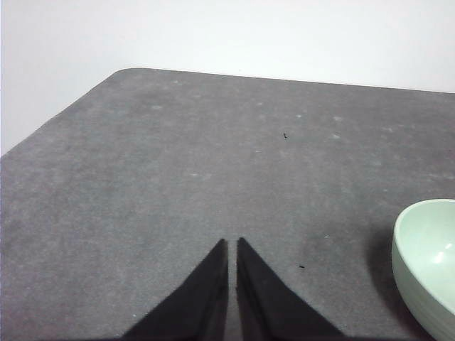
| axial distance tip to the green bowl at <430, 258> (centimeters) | 12 |
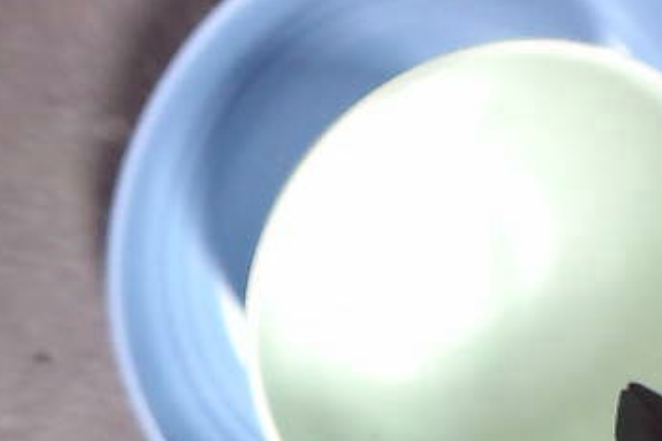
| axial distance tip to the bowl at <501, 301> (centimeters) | 14 |
